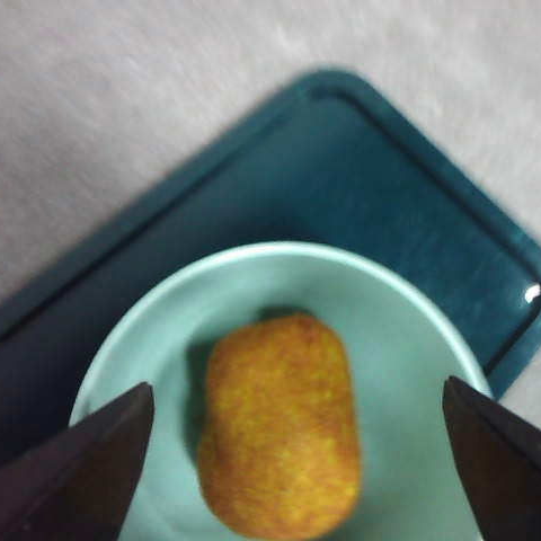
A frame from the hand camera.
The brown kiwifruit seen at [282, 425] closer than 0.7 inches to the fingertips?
No.
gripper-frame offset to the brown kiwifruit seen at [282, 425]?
Left 0.3 inches / down 1.1 inches / forward 1.0 inches.
